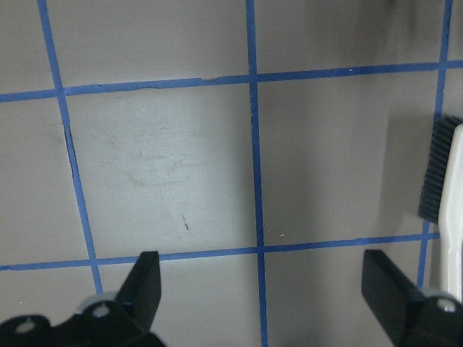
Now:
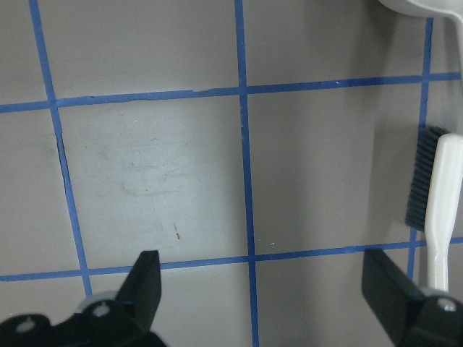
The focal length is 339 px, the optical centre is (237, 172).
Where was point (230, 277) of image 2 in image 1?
[239, 269]
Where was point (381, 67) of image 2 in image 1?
[396, 54]
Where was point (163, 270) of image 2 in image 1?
[171, 262]
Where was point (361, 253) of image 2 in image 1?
[372, 245]
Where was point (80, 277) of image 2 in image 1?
[89, 266]
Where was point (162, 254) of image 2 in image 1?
[170, 244]
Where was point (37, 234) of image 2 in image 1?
[46, 224]
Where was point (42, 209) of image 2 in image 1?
[50, 198]
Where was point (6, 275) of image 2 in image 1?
[16, 264]
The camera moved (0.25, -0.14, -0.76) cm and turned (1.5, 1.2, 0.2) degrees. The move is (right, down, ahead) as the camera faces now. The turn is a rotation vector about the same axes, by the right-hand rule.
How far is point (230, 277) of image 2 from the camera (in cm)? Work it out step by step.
Same point in image 1: (239, 269)
Lens distortion: small
Without the rotation = (239, 269) rotated by (-1.5, -1.2, -0.2) degrees = (232, 279)
Disparity in x = 232 - 230 = 2 px, too small to triangulate
Estimated depth ≈ 49.6 cm
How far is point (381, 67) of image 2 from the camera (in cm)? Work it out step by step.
Same point in image 1: (396, 54)
Lens distortion: small
Without the rotation = (396, 54) rotated by (-1.5, -1.2, -0.2) degrees = (386, 64)
Disparity in x = 386 - 381 = 5 px, too small to triangulate
Estimated depth ≈ 43.5 cm
